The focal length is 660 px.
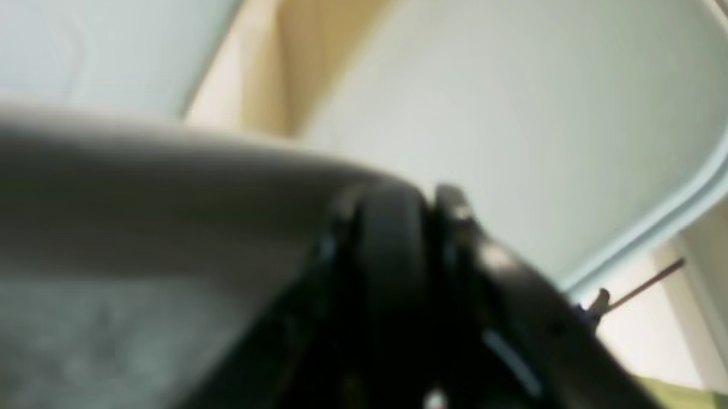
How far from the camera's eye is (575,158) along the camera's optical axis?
0.426 metres

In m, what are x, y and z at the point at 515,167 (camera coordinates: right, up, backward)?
(0.110, 0.026, -0.473)

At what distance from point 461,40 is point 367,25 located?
18.0cm

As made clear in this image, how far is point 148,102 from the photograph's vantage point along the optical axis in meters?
0.687

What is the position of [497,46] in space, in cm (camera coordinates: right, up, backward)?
(10.5, 12.1, -51.8)

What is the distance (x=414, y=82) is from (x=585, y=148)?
0.753 feet

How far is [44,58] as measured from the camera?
63.8 centimetres

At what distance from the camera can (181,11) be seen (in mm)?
621

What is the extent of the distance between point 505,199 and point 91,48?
1.335ft

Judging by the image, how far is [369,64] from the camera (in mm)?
695

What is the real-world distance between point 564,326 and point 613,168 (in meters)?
0.345

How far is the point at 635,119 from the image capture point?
390 mm

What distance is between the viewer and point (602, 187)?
1.316 feet

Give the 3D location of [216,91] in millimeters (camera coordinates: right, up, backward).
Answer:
(-169, 128, -804)

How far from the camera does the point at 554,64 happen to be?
45.9 cm

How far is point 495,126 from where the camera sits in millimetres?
501
